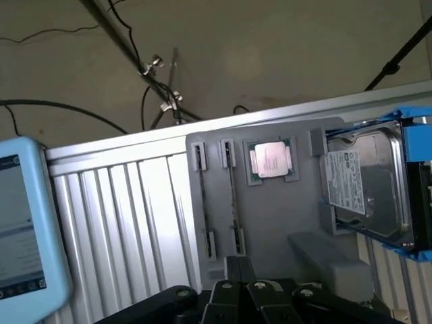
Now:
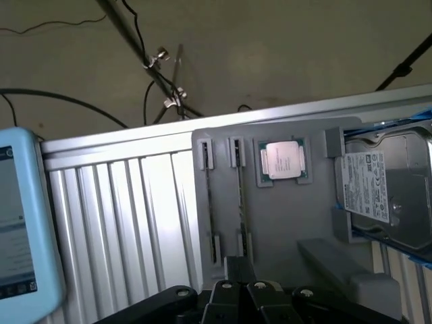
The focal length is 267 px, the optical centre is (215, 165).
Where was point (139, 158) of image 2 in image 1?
[137, 162]
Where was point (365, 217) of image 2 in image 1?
[346, 210]
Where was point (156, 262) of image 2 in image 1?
[156, 259]
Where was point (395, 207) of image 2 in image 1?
[369, 200]
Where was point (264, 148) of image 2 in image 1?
[253, 149]
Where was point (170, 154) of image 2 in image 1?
[166, 157]
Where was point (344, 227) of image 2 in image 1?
[329, 220]
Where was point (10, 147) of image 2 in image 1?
[17, 155]
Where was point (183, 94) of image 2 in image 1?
[179, 98]
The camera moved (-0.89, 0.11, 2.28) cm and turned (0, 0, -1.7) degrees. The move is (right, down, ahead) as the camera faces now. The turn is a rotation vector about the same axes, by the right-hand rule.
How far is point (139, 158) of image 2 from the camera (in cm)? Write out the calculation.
Match in image 1: (137, 162)
Lens distortion: small
With the camera's turn undone = (137, 162) rotated by (0, 0, 1.7) degrees = (137, 160)
Parallax in x = 137 - 139 = -2 px, too small to triangulate
Depth ≈ 32.7 cm
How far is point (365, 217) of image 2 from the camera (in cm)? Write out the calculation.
Match in image 1: (346, 210)
Lens distortion: small
With the camera's turn undone = (346, 210) rotated by (0, 0, 1.7) degrees = (345, 214)
Parallax in x = 345 - 365 = -20 px
Pixels from centre = 345 - 215 = 130 px
Depth = (focal length × move right - pixels from centre × move ahead) / parallax = (267 × (-0.89) - 130 × 2.28) / (-20) = (-237.63 - 296.4) / (-20) = -534.03 / (-20) = 26.7 cm
